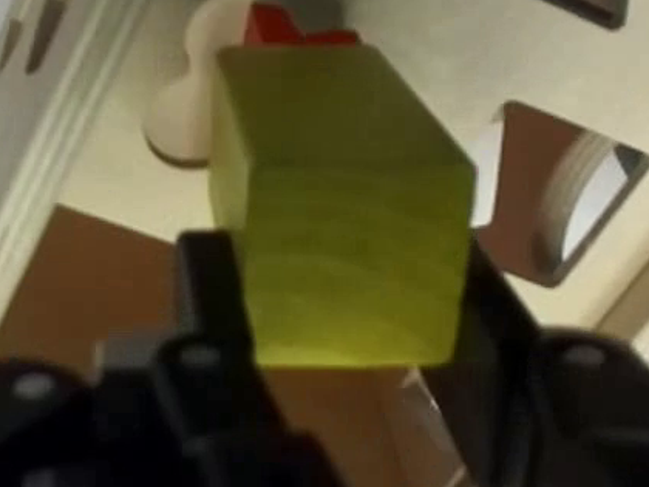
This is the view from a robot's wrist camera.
**Tell me how far into the scene the yellow rectangular block at [346, 231] sits, measured from the camera. [mm]**
148 mm

**In terms of distance from the camera, by what margin does the point at [353, 308] exceed the point at [133, 398] in mm?**
26 mm

**Estimate the camera's range to the point at [167, 23]. [mm]**
203 mm

**Of the point at [207, 28] and the point at [566, 381], which sits deeper in the scene?**
the point at [207, 28]

**Depth-wise, the point at [294, 144] or the point at [113, 11]: which comes first?**
the point at [294, 144]

